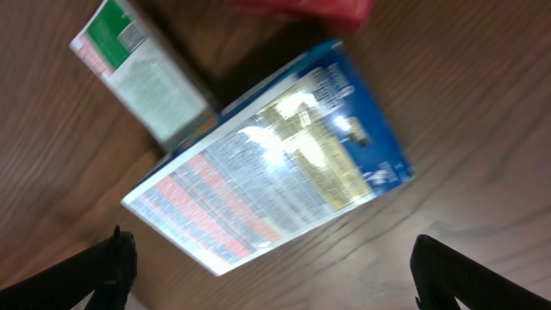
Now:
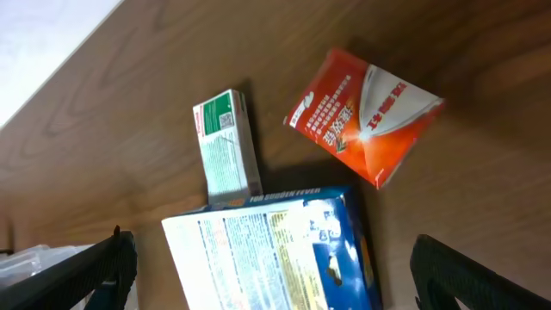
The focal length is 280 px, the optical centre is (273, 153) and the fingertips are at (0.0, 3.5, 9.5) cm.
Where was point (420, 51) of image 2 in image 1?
out of view
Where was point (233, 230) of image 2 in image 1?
[222, 156]
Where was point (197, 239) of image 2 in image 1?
[182, 194]
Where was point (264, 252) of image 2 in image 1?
[272, 159]
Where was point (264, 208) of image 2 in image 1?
[250, 109]
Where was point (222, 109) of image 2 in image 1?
[118, 24]
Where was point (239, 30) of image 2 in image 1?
out of view
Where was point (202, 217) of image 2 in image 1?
[175, 165]
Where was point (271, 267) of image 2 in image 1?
[286, 170]
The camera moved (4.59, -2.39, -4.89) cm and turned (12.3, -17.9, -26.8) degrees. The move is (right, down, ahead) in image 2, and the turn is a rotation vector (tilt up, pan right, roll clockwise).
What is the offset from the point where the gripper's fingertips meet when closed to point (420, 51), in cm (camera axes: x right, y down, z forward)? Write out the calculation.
Same point in image 1: out of view, so can't triangulate
Estimated depth ~ 20.6 cm
Right of the camera ~ 11.0 cm
Down from the camera ~ -7.6 cm
From the fingertips = (right, down, depth) - fingertips = (11.0, -7.6, 20.6) - (0.0, 3.5, 9.5) = (11.0, -11.1, 11.1) cm
Would the fingertips close on that exact spot? no
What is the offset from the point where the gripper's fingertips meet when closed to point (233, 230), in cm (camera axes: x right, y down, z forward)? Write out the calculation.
Same point in image 1: (222, 156)
Lens distortion: small
Corrected for the turn = (222, 156) rotated by (-12.3, 17.9, 26.8) degrees = (297, 212)
Disparity in x = 297 - 233 = 64 px
Pixels from centre = 297 - 273 = 24 px
Depth = (focal length * move right - pixels from centre * move ahead) / disparity = (280 * 4.59 - 24 * (-4.89)) / 64 = (1285.2 - (-117.36)) / 64 = 1402.56 / 64 = 21.9 cm
Right of the camera = (x - centre x) * depth / focal length = (233 - 273) * 21.9 / 280 = -3.1 cm
Down from the camera = (y - centre y) * depth / focal length = (230 - 153) * 21.9 / 280 = 6.0 cm
From the fingertips = (right, down, depth) - fingertips = (-3.1, 6.0, 21.9) - (0.0, 3.5, 9.5) = (-3.1, 2.5, 12.4) cm
Would the fingertips close on that exact spot? no
